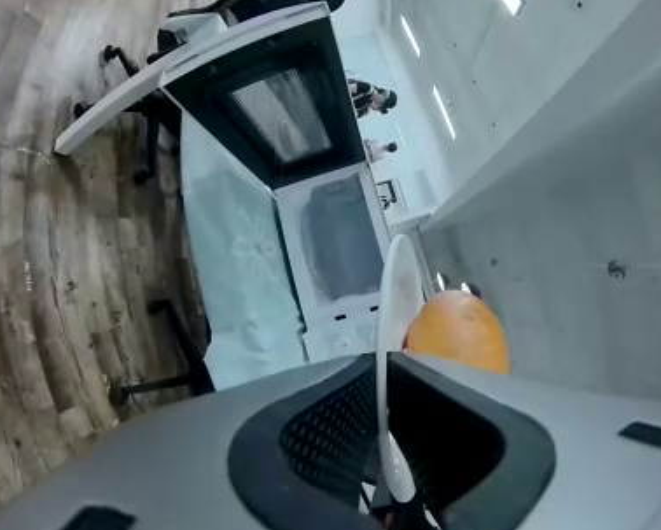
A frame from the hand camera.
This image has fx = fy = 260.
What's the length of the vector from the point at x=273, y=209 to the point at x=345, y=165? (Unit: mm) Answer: 190 millimetres
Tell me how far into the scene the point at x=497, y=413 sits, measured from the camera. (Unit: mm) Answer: 60 millimetres
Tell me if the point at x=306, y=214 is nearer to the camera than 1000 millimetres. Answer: Yes
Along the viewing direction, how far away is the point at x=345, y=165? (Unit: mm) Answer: 560 millimetres
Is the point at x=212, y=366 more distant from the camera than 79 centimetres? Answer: No
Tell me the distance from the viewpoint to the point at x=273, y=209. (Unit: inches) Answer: 23.4 inches
